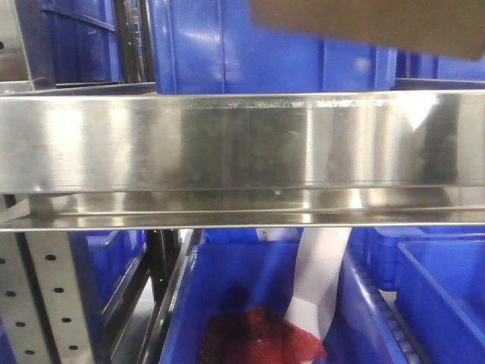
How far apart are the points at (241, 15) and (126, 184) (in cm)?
32.5
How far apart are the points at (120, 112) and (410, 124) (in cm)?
20.3
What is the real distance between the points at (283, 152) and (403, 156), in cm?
8.6
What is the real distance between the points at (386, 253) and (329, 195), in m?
0.751
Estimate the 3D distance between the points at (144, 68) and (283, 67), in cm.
61.4
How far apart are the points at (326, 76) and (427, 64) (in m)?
0.245
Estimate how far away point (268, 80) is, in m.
0.511
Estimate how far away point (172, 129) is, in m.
0.262
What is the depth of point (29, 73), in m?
0.374
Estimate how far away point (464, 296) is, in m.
0.934
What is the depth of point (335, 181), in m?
0.271
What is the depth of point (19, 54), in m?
0.366
